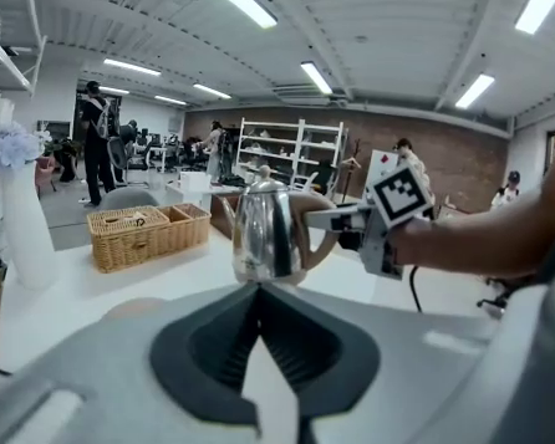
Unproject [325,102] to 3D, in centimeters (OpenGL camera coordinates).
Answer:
(123.2, 281.8, -394.4)

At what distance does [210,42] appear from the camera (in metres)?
2.23

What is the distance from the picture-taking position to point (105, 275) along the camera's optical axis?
11.97 inches

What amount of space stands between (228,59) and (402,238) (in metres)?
4.19

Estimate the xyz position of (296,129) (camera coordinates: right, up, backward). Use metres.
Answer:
(0.548, 2.365, -4.511)

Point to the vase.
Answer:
(27, 236)

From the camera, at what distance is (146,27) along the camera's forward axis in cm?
142.9

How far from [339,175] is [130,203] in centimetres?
449.2

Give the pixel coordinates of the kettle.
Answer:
[260, 236]

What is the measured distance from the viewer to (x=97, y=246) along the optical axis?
0.946 feet

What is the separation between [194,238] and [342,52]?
11.412 feet

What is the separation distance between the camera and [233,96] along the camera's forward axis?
4.53 meters

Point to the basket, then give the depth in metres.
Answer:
(144, 233), 0.364 metres

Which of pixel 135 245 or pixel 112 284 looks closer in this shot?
pixel 112 284

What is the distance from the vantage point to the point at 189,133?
16.283ft

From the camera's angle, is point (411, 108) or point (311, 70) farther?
point (411, 108)

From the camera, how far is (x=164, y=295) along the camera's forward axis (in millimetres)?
326

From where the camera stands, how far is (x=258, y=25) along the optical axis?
1.78 meters

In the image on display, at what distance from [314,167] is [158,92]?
16.159ft

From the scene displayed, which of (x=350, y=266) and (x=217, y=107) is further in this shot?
(x=217, y=107)
